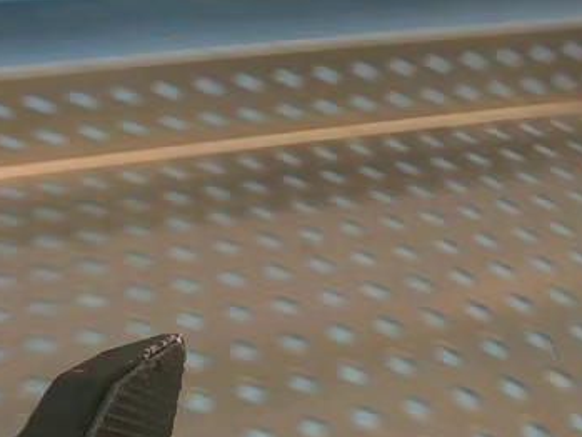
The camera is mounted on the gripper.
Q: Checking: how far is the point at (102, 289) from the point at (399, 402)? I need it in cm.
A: 10.3 centimetres
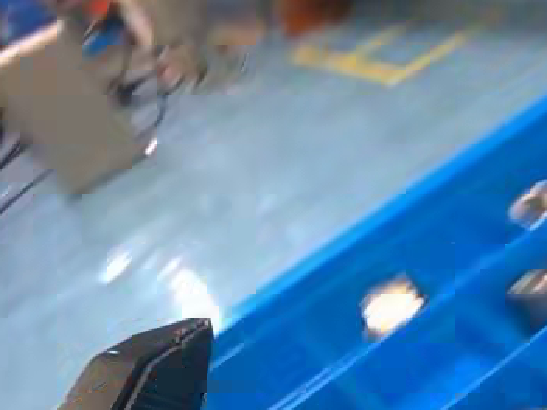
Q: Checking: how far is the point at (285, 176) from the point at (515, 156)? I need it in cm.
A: 25.5 centimetres
